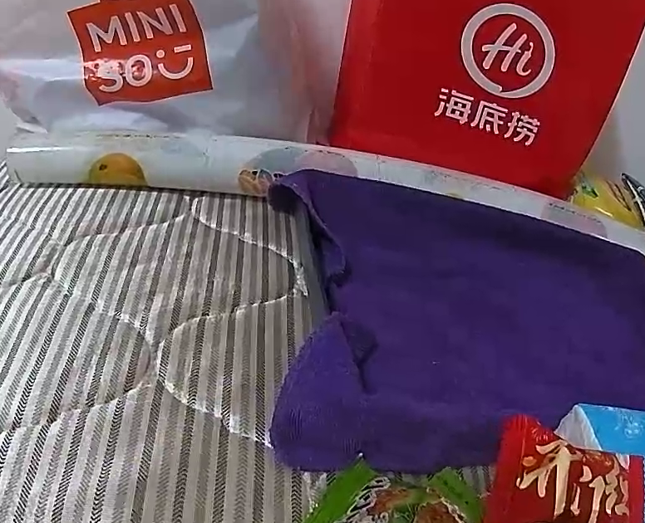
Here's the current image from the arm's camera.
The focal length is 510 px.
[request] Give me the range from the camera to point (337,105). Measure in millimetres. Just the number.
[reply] 495
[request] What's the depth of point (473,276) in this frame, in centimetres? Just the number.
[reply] 35.4
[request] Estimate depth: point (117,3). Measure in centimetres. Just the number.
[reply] 30.1
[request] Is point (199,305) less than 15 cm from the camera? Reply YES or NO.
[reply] NO
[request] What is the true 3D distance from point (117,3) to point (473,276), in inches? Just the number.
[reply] 12.2
